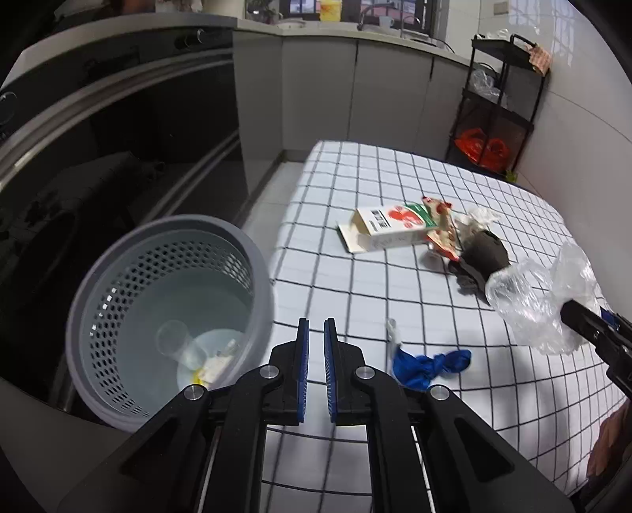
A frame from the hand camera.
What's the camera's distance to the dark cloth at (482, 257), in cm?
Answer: Somewhere near 24.3 cm.
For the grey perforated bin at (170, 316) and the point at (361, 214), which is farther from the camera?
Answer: I think the grey perforated bin at (170, 316).
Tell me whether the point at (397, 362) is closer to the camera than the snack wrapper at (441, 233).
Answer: yes
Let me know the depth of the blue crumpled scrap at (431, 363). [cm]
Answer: Around 17.8 cm.
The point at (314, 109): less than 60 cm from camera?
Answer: no
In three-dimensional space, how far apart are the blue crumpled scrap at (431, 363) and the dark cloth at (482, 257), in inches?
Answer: I'd say 6.0 in.
